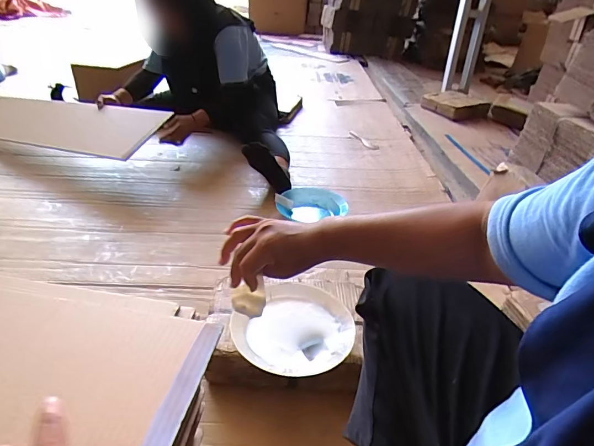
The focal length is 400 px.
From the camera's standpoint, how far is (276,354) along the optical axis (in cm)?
67.9

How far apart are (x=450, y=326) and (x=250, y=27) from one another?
4.613ft

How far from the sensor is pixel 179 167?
1405mm

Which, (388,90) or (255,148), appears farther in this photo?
(388,90)

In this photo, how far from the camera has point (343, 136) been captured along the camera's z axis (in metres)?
1.746

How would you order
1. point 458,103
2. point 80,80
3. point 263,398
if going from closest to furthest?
point 263,398 < point 80,80 < point 458,103

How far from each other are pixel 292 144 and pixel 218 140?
302 mm

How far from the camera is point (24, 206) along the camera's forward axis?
3.740 feet

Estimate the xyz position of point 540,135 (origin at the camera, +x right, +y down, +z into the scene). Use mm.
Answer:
(646, -232, 1067)

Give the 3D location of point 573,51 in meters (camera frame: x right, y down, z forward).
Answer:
(1.320, -0.817, 1.918)

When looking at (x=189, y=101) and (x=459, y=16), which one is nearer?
(x=189, y=101)

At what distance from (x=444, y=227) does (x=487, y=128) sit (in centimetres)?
163.8

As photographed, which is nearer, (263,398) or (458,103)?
(263,398)

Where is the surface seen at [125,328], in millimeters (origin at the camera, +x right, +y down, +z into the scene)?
(-200, 123, 468)

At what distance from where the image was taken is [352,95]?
2274 millimetres

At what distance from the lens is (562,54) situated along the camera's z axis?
1963mm

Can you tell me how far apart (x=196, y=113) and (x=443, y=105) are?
120.6 centimetres

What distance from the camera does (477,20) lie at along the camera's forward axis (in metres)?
2.132

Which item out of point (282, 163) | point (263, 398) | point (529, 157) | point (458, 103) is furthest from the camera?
point (458, 103)

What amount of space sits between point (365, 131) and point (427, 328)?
1.378 meters

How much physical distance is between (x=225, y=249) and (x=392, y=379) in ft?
0.897

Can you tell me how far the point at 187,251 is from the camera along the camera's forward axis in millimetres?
1034

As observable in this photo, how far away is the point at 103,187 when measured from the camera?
1251 millimetres
